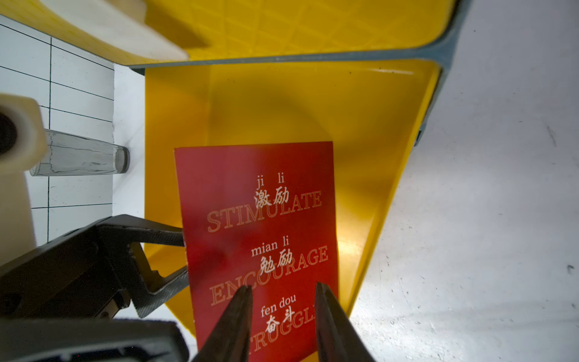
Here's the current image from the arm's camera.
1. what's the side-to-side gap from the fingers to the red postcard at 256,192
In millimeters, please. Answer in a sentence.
Lining my fingers up with the red postcard at 256,192 takes a sideways move of 16 mm left.
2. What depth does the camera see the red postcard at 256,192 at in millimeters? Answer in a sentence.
The camera sees the red postcard at 256,192 at a depth of 117 mm.
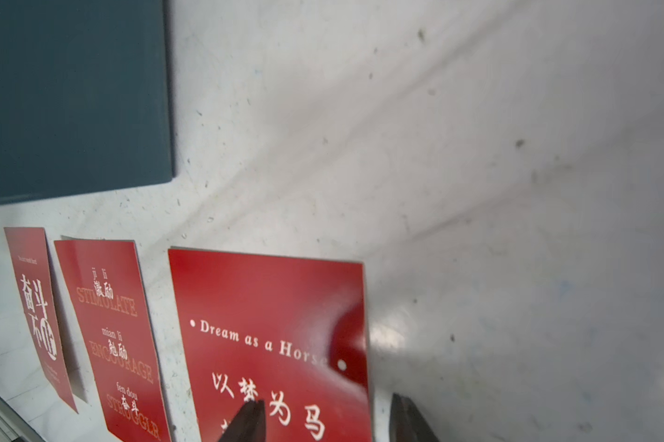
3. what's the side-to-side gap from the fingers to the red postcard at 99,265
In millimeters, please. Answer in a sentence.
Lining my fingers up with the red postcard at 99,265 takes a sideways move of 136 mm left.
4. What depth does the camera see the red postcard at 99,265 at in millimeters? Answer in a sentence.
The camera sees the red postcard at 99,265 at a depth of 187 mm.
